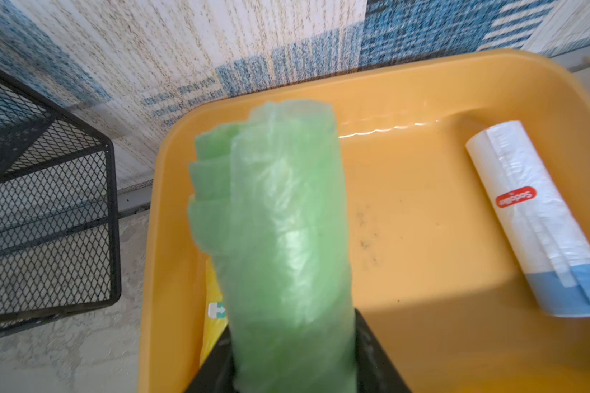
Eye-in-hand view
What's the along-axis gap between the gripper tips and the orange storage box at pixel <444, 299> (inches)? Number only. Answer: 3.1
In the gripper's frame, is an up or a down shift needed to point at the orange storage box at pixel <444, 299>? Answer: down
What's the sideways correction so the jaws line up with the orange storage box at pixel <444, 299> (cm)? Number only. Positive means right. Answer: 12.5
